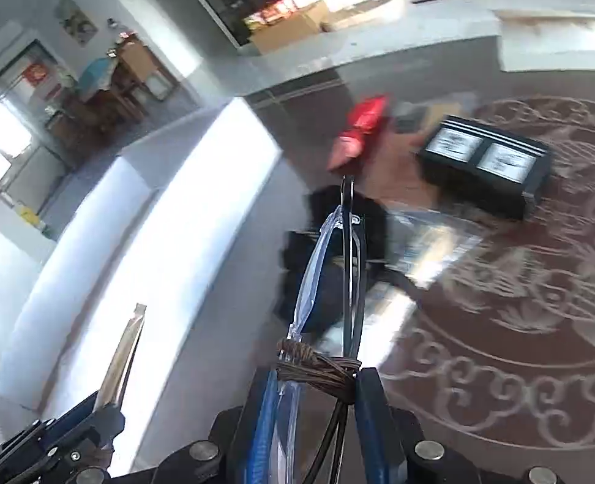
The distance between the lens and the spot at pixel [177, 84] is 4.20 metres.
The distance from the camera to the spot at pixel [168, 352] is 0.35 metres.
The spot at pixel [64, 30] lies at roughly 3.87 metres from the camera.
Between the spot at pixel [188, 476] and the spot at pixel [90, 340], the one lying at greater depth is the spot at pixel [90, 340].
In this image, the depth of the spot at pixel [235, 54] is roughly 3.55 metres.
